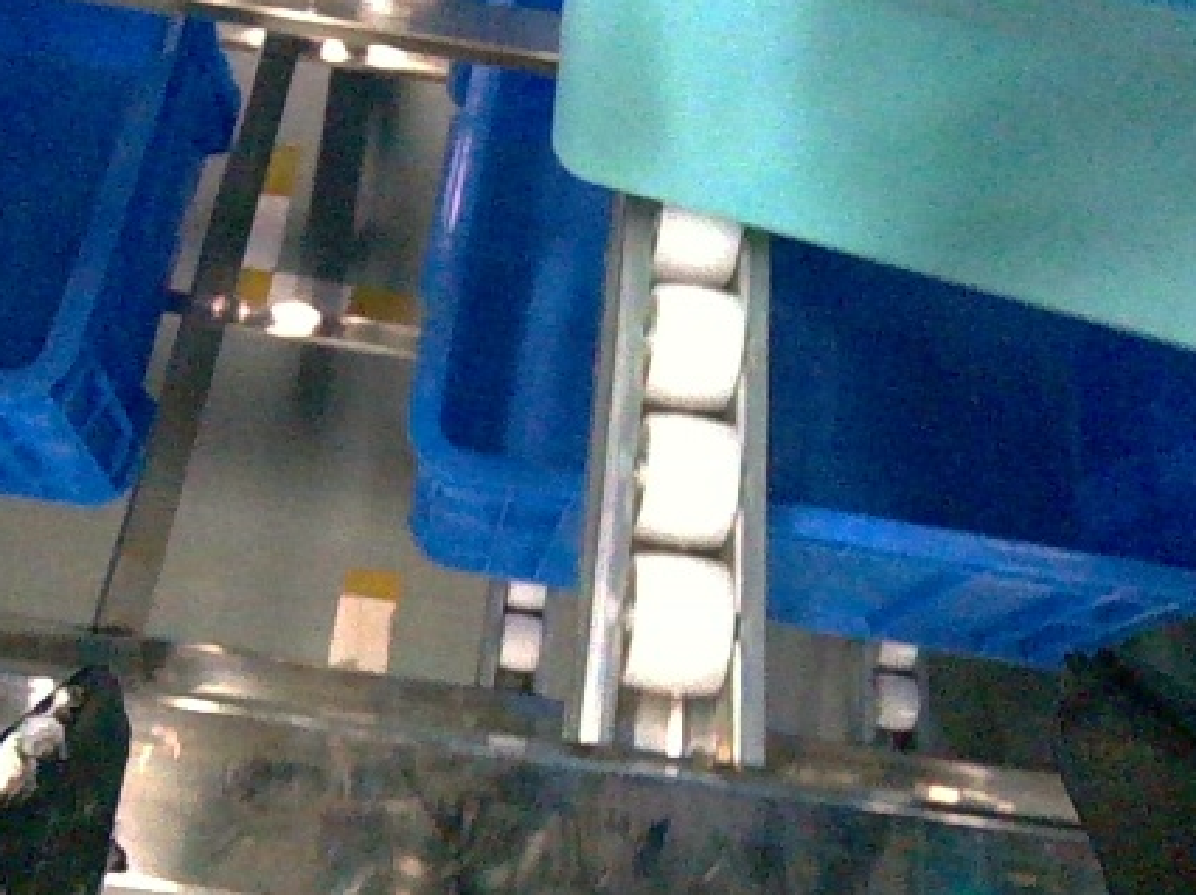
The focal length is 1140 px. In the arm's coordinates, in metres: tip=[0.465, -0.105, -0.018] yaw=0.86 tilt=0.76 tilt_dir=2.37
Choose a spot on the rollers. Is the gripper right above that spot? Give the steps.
Rollers: at (692, 478)
Spot straight below the gripper: (519, 702)
Offset right in the image ≈ 0.043 m
Offset up in the image ≈ 0.050 m
Image right, in the arm's axes = (cos(yaw), sin(yaw)) = (cos(0.86), sin(0.86)) = (0.652, 0.758)
Image up, in the arm's axes = (-sin(yaw), cos(yaw)) = (-0.758, 0.652)
Move = offset right × image right + offset up × image up = 0.043 × (0.652, 0.758) + 0.050 × (-0.758, 0.652) = (-0.010, 0.065) m
Target = tip + move = (0.465, -0.105) + (-0.010, 0.065) = (0.455, -0.040) m
Length of the move = √((-0.010)² + 0.065²) = 0.066 m
Lined up (within 0.02 m)? 0.066 ≥ 0.02, so no
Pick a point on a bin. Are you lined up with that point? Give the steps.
Bin: at (958, 60)
Spot straight below the gripper: (519, 702)
Offset right in the image ≈ 0.084 m
Offset up in the image ≈ 0.117 m
Image right, in the arm's axes = (cos(yaw), sin(yaw)) = (cos(0.86), sin(0.86)) = (0.652, 0.758)
Image up, in the arm's axes = (-sin(yaw), cos(yaw)) = (-0.758, 0.652)
Move = offset right × image right + offset up × image up = 0.084 × (0.652, 0.758) + 0.117 × (-0.758, 0.652) = (-0.034, 0.140) m
Target = tip + move = (0.465, -0.105) + (-0.034, 0.140) = (0.431, 0.035) m
Length of the move = √((-0.034)² + 0.140²) = 0.144 m
Lined up (within 0.02 m)? 0.144 ≥ 0.02, so no
